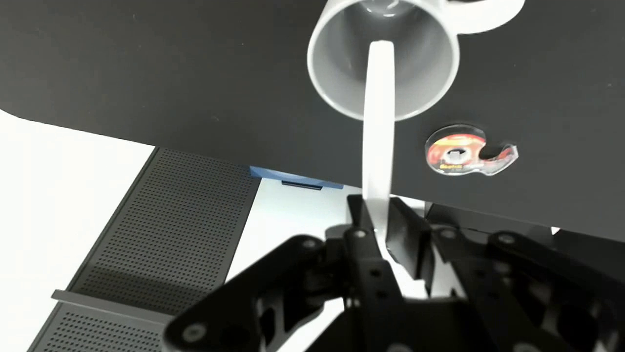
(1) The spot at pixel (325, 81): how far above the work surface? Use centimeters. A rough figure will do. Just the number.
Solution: 12
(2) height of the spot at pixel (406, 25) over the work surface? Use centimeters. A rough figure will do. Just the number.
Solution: 6
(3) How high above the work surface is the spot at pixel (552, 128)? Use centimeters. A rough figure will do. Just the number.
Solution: 0
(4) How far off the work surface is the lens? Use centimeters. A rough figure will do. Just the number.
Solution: 32
